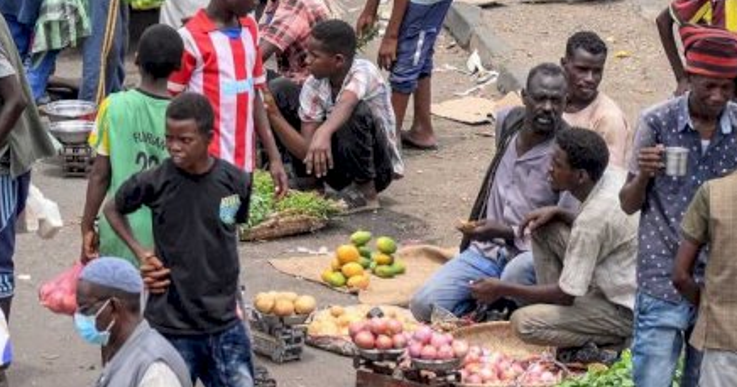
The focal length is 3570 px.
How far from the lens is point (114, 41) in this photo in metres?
22.0

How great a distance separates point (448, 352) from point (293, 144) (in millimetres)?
4729

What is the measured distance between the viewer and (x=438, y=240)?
1933 cm

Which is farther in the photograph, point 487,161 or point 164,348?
point 487,161

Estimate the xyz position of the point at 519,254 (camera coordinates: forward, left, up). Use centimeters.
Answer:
(1647, -70, -28)

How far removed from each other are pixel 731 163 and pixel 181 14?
10103 millimetres

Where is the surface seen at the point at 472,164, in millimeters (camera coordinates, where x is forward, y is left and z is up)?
(21832, -637, 176)

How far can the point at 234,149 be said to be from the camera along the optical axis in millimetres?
15342

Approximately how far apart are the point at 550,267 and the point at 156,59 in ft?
9.28

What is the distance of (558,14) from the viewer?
89.0ft

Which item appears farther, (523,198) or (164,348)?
(523,198)

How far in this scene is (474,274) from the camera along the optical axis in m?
16.7

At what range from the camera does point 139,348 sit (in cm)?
960

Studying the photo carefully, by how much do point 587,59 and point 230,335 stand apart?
180 inches

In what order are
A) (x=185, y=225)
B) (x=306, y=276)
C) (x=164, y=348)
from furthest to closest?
(x=306, y=276) > (x=185, y=225) > (x=164, y=348)

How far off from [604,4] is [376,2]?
21.0 feet

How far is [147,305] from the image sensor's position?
12409mm

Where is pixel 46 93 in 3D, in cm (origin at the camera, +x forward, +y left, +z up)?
(2295, 207, 64)

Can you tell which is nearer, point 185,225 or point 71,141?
point 185,225

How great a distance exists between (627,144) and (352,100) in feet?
8.59

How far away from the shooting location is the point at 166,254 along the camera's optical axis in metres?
12.4

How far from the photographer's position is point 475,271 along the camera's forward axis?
658 inches

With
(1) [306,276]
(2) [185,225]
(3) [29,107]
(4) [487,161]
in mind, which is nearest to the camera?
(2) [185,225]
